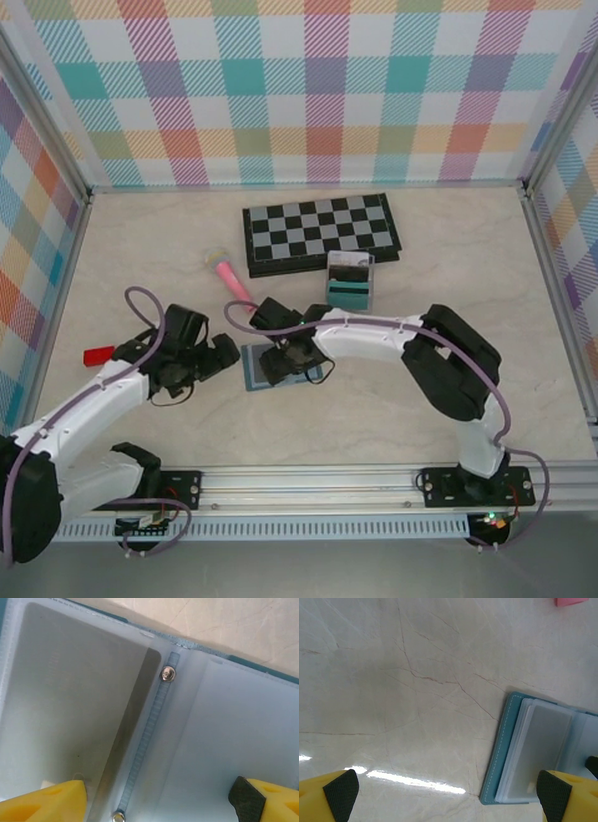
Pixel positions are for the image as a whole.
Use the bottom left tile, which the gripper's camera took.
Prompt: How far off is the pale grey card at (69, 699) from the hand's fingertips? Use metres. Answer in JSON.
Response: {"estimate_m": 0.055}

